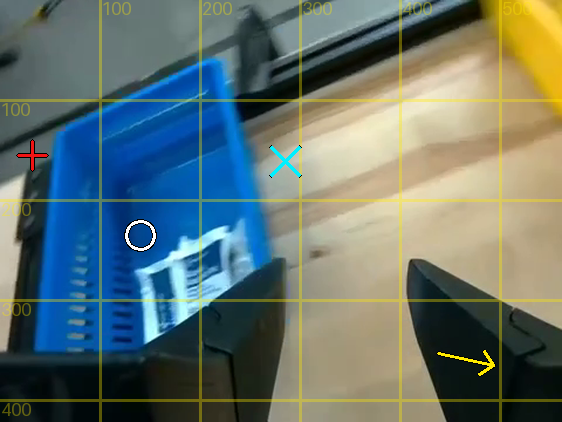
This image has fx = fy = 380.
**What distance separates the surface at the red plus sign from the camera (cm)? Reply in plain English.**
The camera is separated from the surface at the red plus sign by 175.3cm.

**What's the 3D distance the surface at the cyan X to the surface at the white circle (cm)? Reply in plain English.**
The real-world distance between the surface at the cyan X and the surface at the white circle is approximately 10.0cm.

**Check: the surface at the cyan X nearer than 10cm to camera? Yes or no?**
No.

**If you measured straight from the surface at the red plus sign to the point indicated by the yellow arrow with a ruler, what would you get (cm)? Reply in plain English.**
From the surface at the red plus sign to the point indicated by the yellow arrow it is 205.1cm.

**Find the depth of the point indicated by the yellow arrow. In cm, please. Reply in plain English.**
The depth at the point indicated by the yellow arrow is 6.0cm.

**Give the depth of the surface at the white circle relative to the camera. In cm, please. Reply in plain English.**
By my estimate, the surface at the white circle is 24.2cm from the camera.

